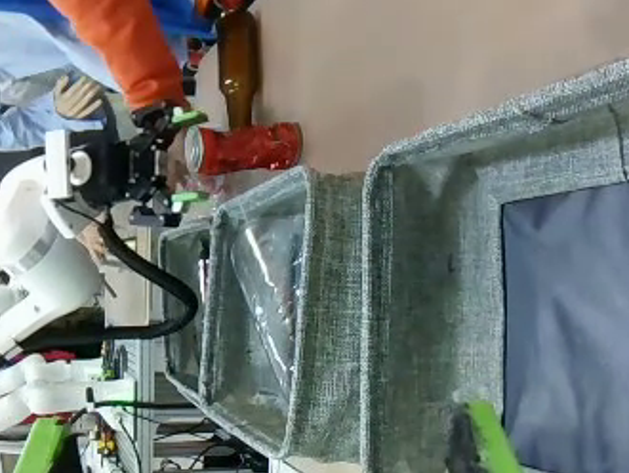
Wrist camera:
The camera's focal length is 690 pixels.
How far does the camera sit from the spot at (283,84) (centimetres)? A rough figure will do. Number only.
82
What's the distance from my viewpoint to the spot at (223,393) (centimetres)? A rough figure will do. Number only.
72
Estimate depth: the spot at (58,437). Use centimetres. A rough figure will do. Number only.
12
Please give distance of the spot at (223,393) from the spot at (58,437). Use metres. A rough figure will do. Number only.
0.62
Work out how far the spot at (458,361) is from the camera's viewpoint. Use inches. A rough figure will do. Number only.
17
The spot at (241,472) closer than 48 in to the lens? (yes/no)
No.
